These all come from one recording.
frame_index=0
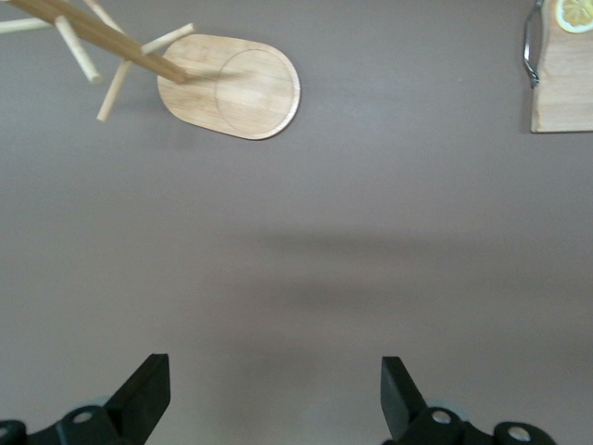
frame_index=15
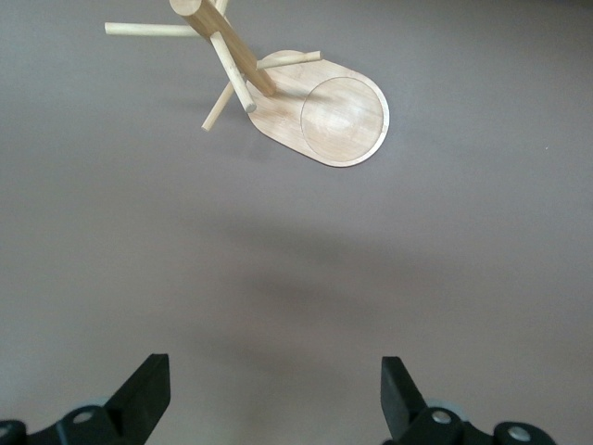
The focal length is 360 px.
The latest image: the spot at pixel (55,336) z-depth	25.3 inches
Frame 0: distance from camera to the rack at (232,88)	20.9 inches
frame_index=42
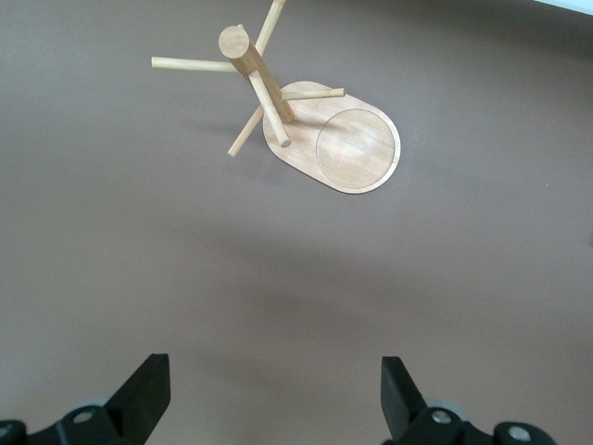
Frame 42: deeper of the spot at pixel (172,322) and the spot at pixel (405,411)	the spot at pixel (172,322)
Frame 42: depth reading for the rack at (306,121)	21.7 inches
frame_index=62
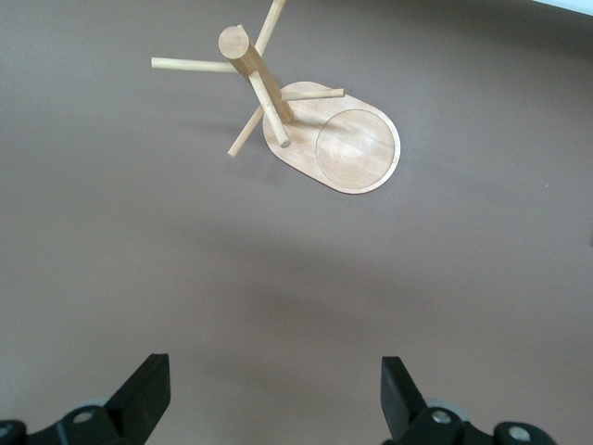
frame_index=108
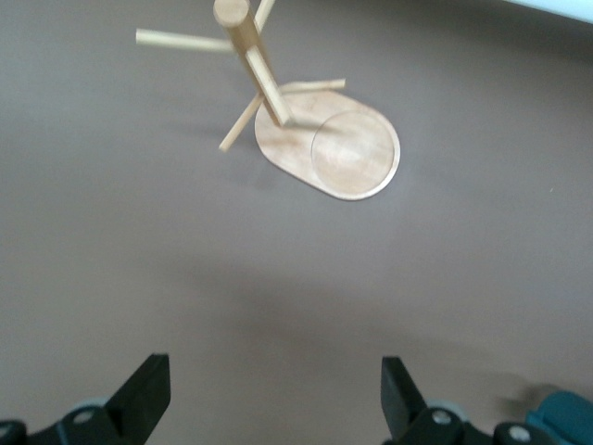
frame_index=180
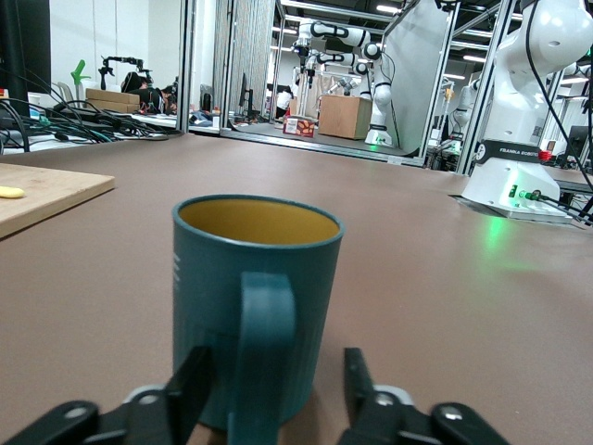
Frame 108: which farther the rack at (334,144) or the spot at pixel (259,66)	the rack at (334,144)
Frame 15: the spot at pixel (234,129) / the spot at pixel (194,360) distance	15.5 inches
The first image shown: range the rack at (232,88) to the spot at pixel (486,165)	15.3 inches
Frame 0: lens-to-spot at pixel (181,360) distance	24.9 inches
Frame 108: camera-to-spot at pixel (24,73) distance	21.6 inches
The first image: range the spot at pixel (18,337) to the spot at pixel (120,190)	14.2 inches
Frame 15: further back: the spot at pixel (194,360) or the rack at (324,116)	the spot at pixel (194,360)
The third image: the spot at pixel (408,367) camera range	23.0 inches
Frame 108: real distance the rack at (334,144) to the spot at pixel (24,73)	19.2 inches
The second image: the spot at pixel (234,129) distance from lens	21.6 inches
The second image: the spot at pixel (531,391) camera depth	22.0 inches
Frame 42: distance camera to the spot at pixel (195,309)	24.0 inches
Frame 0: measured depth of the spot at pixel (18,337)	26.1 inches
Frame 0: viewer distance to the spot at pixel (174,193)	22.7 inches
